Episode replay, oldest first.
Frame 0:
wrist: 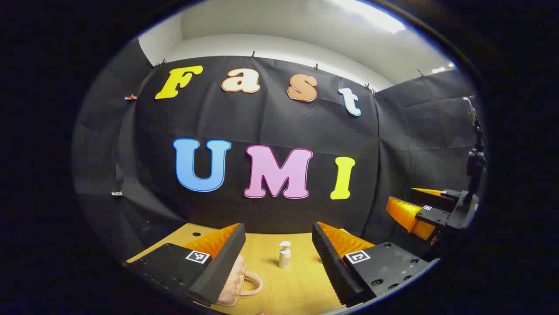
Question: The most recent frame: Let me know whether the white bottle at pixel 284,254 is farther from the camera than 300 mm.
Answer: yes

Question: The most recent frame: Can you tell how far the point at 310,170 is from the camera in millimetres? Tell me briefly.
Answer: The point at 310,170 sits about 789 mm away.

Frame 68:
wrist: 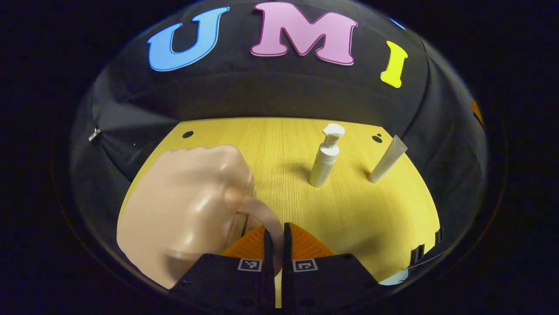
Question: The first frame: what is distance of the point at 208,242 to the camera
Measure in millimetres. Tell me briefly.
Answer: Around 91 mm.

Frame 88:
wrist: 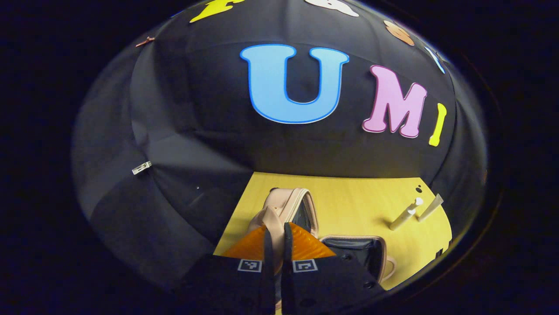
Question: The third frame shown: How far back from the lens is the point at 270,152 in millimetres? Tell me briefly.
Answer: The camera is 591 mm from the point at 270,152.

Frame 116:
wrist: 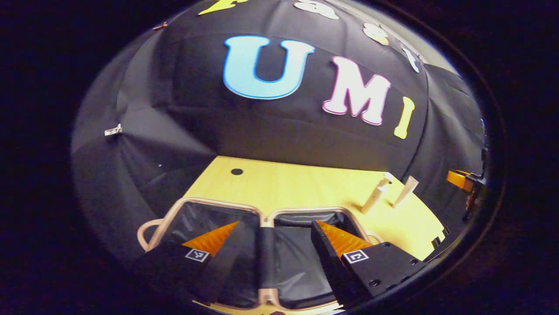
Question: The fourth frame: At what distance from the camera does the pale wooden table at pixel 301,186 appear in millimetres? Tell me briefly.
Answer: Depth: 577 mm.

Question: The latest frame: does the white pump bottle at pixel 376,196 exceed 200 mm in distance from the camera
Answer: yes

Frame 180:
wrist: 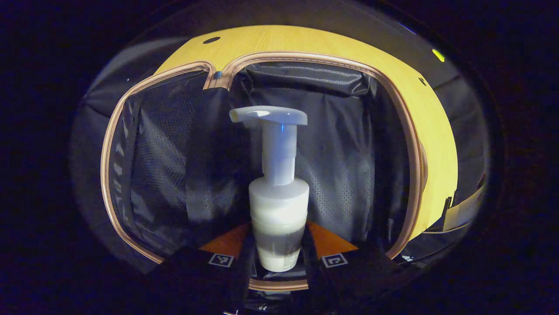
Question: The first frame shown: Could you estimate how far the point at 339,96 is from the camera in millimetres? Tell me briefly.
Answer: 818 mm or so.

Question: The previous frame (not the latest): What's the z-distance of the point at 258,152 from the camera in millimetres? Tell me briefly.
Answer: Close to 667 mm.

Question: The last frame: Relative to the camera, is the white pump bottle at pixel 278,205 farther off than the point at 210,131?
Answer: no

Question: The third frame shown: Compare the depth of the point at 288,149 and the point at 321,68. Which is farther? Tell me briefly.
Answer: It would be the point at 288,149.

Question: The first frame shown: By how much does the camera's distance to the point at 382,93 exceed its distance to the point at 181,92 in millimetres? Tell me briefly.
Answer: The point at 382,93 is farther by 228 mm.

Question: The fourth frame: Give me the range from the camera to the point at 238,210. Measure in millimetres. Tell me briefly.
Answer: 334 mm.

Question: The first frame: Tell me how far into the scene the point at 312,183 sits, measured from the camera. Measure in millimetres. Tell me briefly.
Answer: I'd estimate 790 mm.

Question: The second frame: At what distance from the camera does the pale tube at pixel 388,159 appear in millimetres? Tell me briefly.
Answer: The depth is 293 mm.

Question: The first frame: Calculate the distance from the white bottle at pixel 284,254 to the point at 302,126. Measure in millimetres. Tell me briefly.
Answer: Approximately 735 mm.

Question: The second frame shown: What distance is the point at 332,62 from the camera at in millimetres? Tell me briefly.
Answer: Its depth is about 355 mm.

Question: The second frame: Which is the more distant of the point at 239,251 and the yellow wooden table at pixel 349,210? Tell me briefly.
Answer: Farther: the yellow wooden table at pixel 349,210

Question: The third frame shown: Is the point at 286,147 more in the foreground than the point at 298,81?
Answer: no

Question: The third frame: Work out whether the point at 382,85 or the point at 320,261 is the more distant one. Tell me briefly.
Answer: The point at 382,85 is farther.

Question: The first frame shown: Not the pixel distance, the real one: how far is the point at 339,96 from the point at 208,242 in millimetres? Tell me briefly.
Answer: That's roughly 1031 mm.

